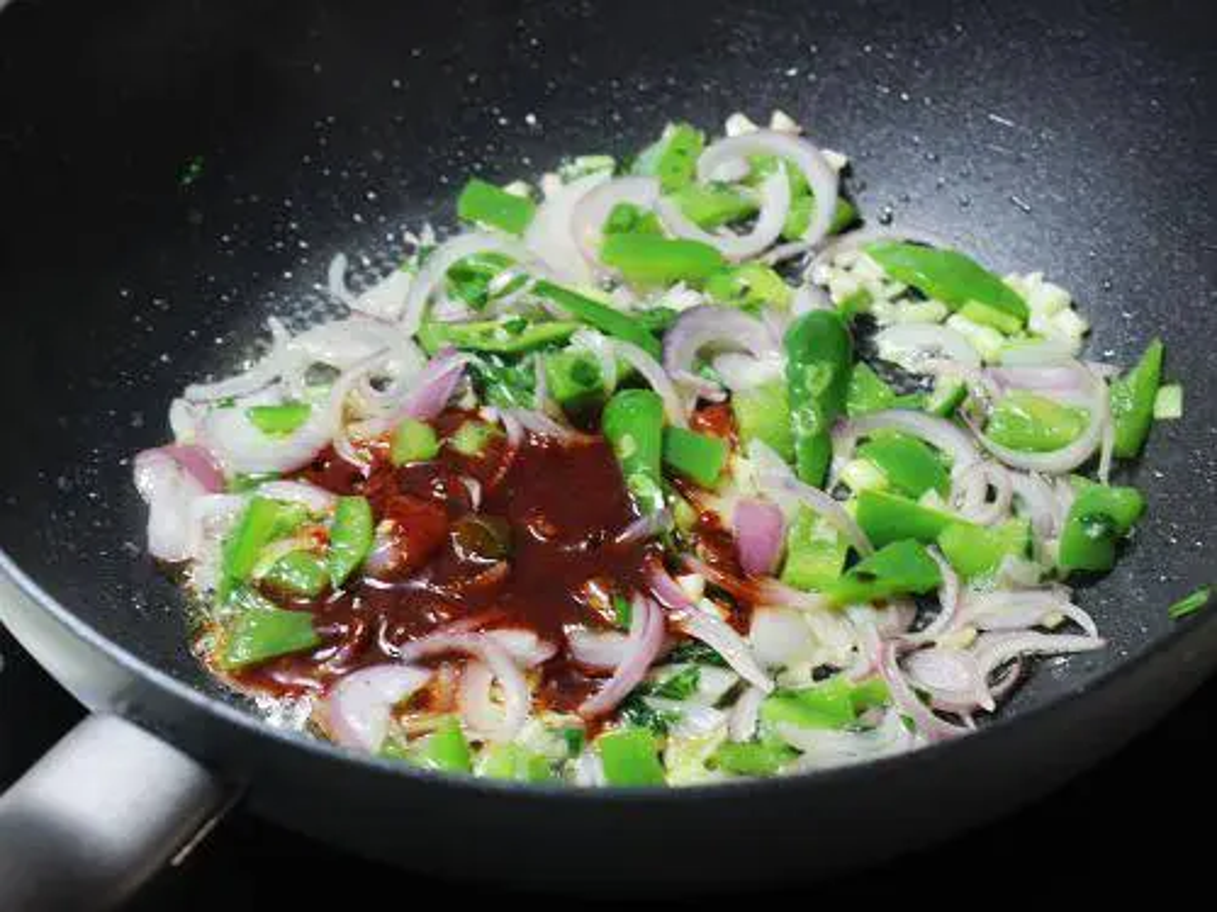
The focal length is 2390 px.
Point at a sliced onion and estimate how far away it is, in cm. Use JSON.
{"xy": [913, 429], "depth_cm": 52.0}
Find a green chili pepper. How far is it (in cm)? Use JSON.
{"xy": [816, 387], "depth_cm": 51.9}
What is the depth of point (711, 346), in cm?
53.8
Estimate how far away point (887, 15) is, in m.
0.574
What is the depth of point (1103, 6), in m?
0.552
